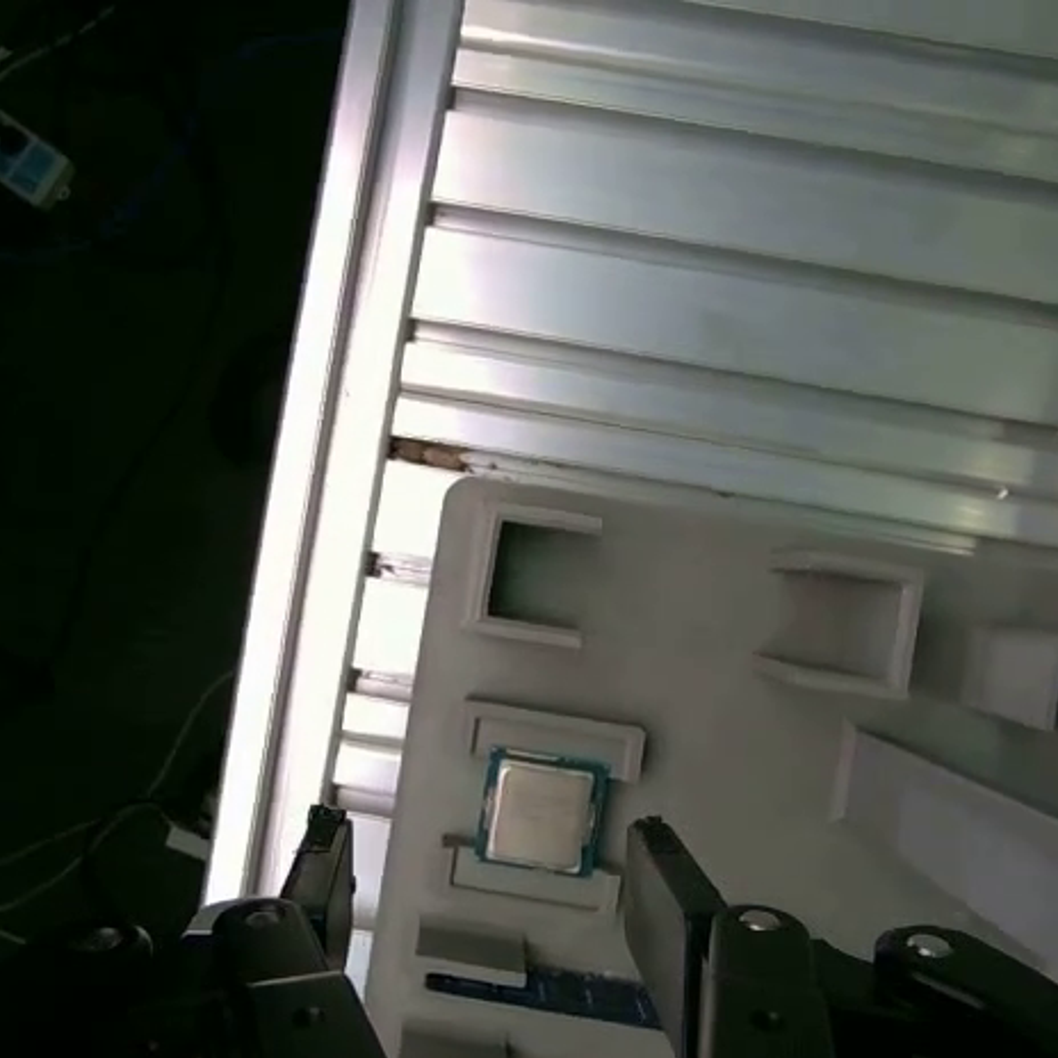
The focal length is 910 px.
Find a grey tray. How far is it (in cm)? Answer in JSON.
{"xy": [707, 730], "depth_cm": 29.5}
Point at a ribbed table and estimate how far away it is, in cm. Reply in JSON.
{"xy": [753, 299], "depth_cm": 30.0}
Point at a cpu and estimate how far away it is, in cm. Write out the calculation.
Pixel: (541, 812)
Opposite edges: (483, 802), (600, 823)
Size in pixels = sqrt((600 - 483)^2 + (823 - 802)^2) = 119 px
Real size ≈ 3.7 cm
Depth = focal length * real size / size in pixels = 910 * 3.7 / 119 = 28.3 cm
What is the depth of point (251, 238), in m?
1.16
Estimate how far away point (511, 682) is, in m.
0.30
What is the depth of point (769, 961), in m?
0.10
